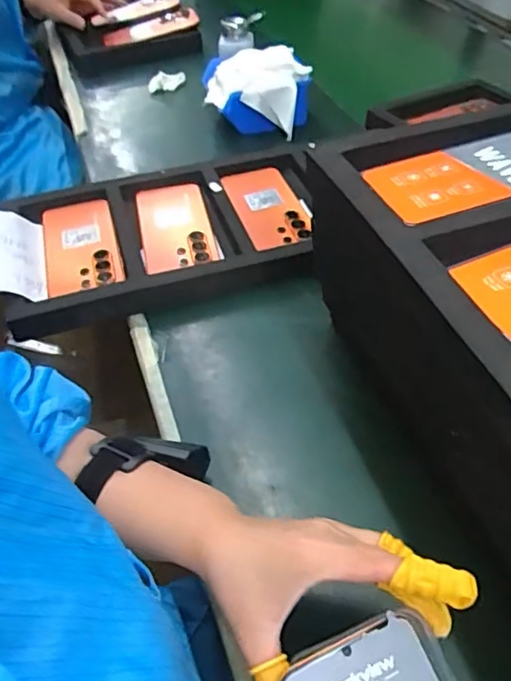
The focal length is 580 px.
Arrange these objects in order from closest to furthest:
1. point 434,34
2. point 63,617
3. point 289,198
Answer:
point 63,617 → point 289,198 → point 434,34

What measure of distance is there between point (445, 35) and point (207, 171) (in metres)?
0.78

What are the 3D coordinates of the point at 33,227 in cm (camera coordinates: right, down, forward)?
(-25.1, -12.7, 67.9)

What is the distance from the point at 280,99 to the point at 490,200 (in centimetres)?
49.7

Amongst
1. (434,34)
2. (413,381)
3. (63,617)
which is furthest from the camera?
(434,34)

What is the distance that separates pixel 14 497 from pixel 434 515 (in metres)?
0.27

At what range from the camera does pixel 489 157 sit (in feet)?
1.37

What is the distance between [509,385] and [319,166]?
21.7cm

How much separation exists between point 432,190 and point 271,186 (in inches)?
13.45

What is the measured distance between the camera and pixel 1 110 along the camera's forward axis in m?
1.05

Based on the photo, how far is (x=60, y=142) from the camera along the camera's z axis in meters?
1.14

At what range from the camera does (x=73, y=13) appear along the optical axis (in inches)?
41.96

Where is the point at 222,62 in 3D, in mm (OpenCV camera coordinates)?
(-44, -389, 840)

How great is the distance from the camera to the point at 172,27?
3.452 feet

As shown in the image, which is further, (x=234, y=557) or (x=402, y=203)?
(x=402, y=203)

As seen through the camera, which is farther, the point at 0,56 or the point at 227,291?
the point at 0,56

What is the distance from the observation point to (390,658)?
10.93 inches

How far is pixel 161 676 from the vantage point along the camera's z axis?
24.9 centimetres

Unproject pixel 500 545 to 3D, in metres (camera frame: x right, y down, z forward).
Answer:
(0.140, 0.117, 0.315)

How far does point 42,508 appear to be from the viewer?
10.66 inches

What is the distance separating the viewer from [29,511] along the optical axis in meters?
0.27

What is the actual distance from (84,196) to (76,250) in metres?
0.10

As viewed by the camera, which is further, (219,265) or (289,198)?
(289,198)
